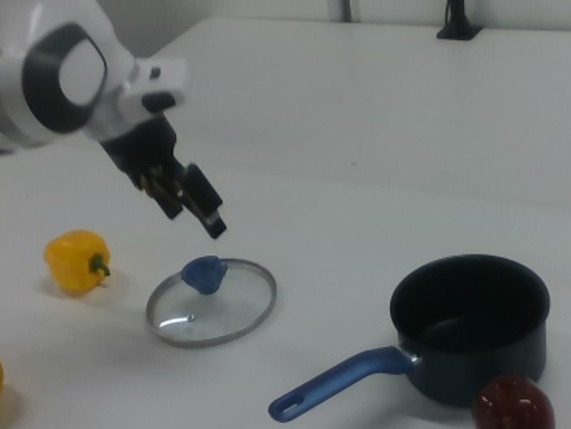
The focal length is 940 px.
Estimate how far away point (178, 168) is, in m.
1.016
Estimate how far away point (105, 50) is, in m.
0.932
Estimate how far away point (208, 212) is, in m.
1.022
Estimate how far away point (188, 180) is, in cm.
100.0
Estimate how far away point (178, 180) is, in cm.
99.7
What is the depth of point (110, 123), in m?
0.961
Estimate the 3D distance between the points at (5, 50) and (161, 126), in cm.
19.8
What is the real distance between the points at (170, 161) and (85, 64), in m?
0.173
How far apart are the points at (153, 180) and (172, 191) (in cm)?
2.4
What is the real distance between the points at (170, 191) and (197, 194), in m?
0.042
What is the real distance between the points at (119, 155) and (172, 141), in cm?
5.9
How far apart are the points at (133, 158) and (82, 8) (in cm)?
16.9
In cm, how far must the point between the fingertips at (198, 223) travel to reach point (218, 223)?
5.9
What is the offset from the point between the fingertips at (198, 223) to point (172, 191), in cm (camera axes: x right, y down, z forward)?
-2.0, -3.5, -7.2
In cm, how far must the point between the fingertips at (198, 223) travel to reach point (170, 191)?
8.3
